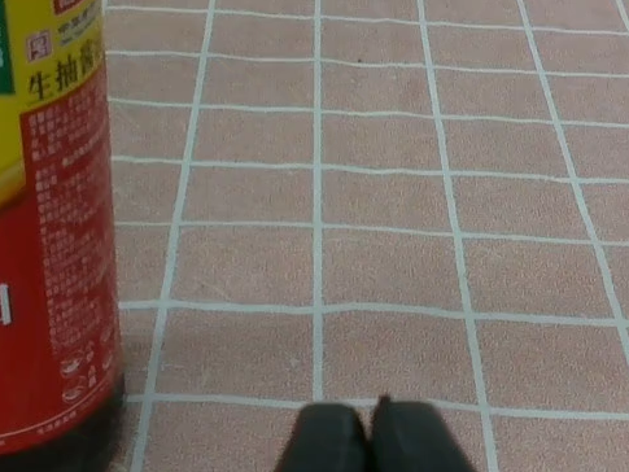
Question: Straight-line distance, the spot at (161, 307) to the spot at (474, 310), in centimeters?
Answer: 9.9 cm

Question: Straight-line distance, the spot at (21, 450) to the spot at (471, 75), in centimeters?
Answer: 28.6 cm

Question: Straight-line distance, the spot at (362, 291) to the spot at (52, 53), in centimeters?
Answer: 18.3 cm

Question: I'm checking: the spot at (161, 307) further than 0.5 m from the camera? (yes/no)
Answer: no

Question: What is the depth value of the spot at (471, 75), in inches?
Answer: 19.7 in

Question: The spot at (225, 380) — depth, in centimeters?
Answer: 34.5 cm

